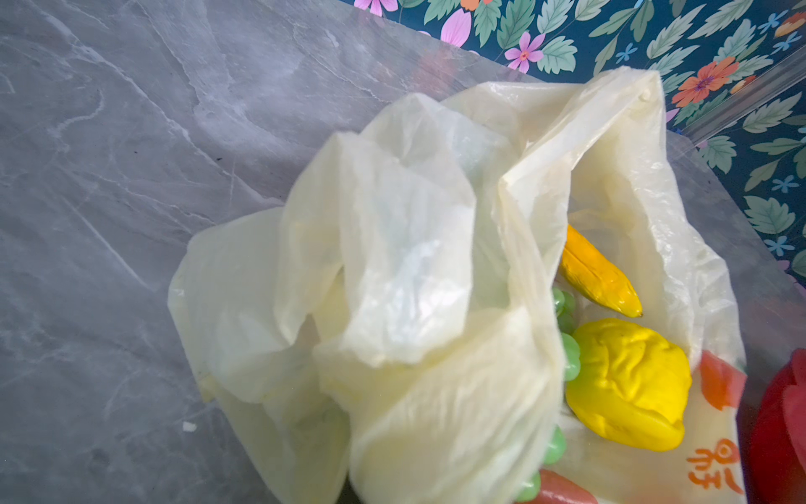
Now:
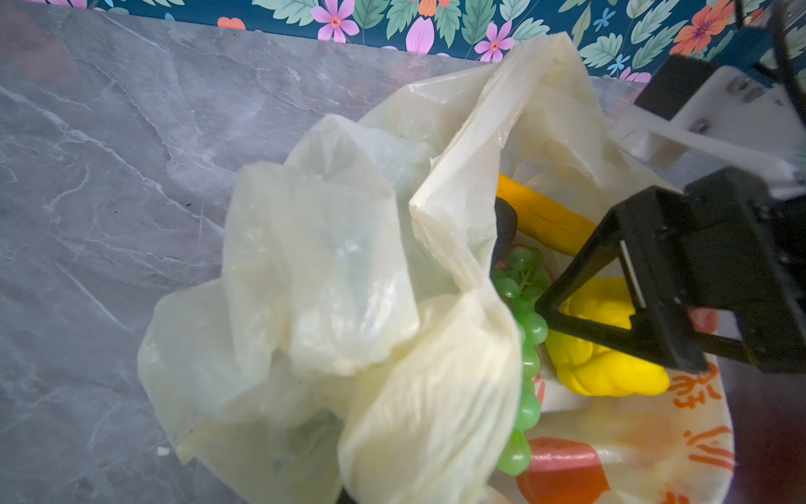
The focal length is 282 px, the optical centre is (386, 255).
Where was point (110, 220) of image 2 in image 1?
[129, 161]
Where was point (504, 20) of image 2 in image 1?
[538, 32]
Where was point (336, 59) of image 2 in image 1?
[374, 33]
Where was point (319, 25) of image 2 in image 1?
out of view
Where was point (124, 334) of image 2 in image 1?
[146, 292]
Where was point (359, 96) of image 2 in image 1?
[397, 77]
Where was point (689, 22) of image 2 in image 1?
[695, 73]
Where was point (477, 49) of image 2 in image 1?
[507, 55]
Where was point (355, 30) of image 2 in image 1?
[394, 7]
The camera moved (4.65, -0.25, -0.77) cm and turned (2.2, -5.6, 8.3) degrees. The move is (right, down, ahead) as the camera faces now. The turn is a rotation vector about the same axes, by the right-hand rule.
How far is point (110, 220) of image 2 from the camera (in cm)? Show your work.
Match in image 1: (129, 161)
Lens distortion: small
Corrected for the turn = (129, 161) rotated by (-2.2, 5.6, -8.3) degrees = (169, 212)
Disparity in x = 169 - 110 = 59 px
Pixels from centre = 169 - 386 = -217 px
Depth = (focal length * move right - pixels from centre * move ahead) / disparity = (282 * 4.65 - (-217) * (-0.77)) / 59 = (1311.3 - 167.09) / 59 = 1144.21 / 59 = 19.4 cm
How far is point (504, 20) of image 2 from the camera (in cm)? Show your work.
Match in image 1: (538, 32)
Lens distortion: small, but non-square pixels can throw off triangulation
Estimated depth ≈ 41.3 cm
